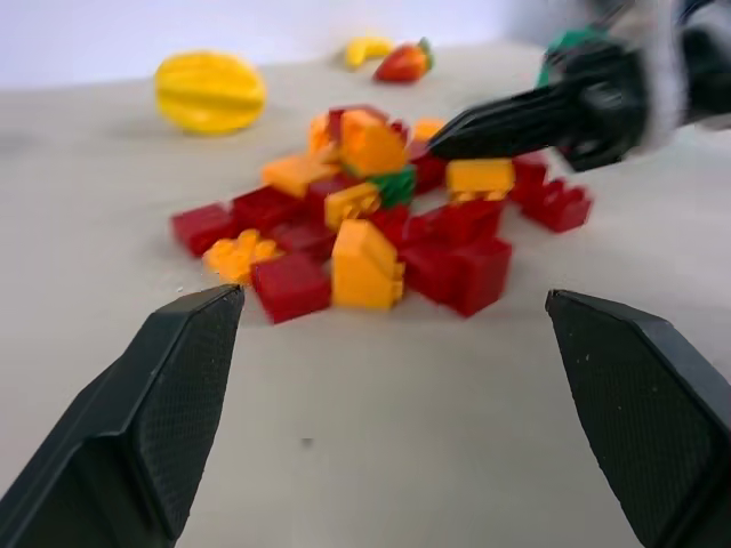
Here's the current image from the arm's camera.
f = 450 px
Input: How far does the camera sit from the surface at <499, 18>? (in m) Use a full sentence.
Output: The estimated depth of the surface at <499, 18> from the camera is 0.872 metres.
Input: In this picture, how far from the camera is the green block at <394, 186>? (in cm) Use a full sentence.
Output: From the viewpoint of this photo, the green block at <394, 186> is 26.5 centimetres away.
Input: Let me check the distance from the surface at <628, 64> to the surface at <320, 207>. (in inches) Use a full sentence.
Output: The segment joining the surface at <628, 64> and the surface at <320, 207> has a length of 6.4 inches.
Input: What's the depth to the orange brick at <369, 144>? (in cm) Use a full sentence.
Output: From the viewpoint of this photo, the orange brick at <369, 144> is 25.5 centimetres away.
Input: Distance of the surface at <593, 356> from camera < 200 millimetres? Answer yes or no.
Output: yes
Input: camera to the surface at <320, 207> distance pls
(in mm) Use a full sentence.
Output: The camera is separated from the surface at <320, 207> by 252 millimetres.
